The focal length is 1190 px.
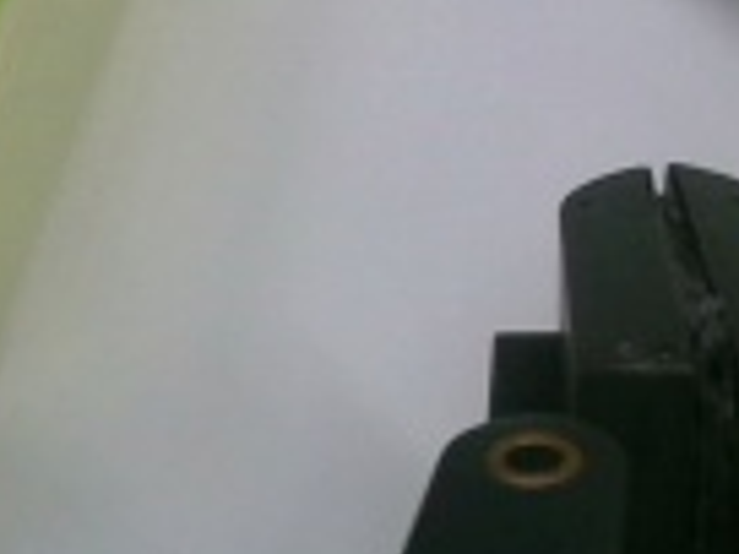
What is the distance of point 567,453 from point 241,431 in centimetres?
12.6

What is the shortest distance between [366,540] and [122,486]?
4.0 centimetres

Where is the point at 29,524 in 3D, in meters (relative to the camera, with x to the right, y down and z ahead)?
(-0.051, 0.038, 0.196)

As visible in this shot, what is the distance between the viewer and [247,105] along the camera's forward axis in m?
0.223

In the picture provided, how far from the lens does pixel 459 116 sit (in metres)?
0.212

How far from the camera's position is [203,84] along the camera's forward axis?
227 mm

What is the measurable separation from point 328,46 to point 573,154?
0.174 feet

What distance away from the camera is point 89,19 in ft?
0.785

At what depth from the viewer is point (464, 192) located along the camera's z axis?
0.205 meters

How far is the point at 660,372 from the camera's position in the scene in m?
0.078

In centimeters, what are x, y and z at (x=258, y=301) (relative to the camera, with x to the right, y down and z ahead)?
(-1.8, 0.4, 20.5)

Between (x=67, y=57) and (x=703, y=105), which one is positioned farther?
(x=67, y=57)

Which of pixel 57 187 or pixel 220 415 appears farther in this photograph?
pixel 57 187

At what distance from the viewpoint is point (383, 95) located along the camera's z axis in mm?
218

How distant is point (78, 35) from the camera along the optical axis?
0.781 feet

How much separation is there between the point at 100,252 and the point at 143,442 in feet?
0.121

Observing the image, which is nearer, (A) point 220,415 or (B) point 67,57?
(A) point 220,415

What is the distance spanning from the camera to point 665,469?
7.8 centimetres

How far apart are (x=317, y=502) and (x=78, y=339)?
0.170 ft

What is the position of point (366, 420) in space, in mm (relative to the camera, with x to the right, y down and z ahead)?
(0, 23, 191)
